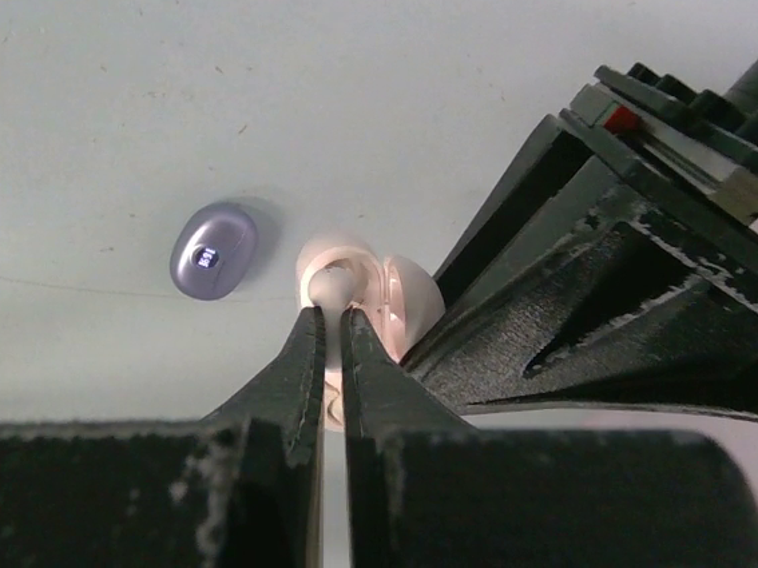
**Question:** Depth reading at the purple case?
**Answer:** 35.2 centimetres

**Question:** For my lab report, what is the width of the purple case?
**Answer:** 4.7 centimetres

